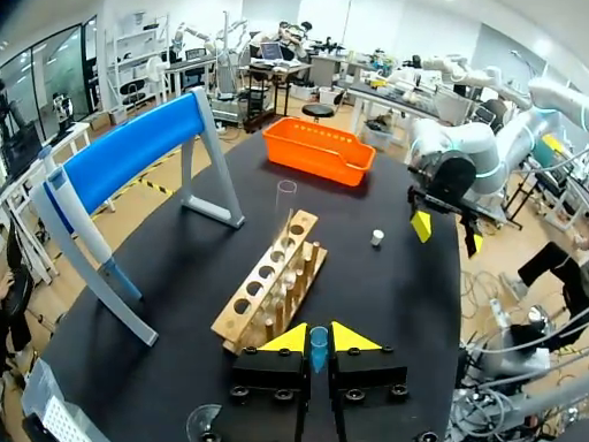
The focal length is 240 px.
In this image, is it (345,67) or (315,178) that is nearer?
(315,178)

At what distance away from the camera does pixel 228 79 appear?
2526 millimetres

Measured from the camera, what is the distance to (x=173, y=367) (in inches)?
11.08

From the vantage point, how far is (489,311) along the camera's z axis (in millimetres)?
1143

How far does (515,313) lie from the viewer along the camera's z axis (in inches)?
43.63

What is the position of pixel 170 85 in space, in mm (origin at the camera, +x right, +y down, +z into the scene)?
(-2506, -2689, 3861)

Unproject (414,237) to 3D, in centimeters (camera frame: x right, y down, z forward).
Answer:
(27.3, 3.6, 50.9)

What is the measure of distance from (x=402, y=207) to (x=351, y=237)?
192 mm

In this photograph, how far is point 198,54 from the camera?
3.381m

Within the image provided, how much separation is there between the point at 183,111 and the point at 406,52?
16.730ft

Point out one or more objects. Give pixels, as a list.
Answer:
- pipette (320, 353)
- wooden rack (273, 292)

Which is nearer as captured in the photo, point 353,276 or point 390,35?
point 353,276

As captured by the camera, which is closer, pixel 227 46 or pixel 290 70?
pixel 290 70

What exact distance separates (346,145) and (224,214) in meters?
0.407

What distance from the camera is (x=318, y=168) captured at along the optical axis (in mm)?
628

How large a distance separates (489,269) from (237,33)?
13.078 ft

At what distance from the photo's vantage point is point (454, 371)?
0.936 feet

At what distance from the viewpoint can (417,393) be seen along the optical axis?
0.877ft
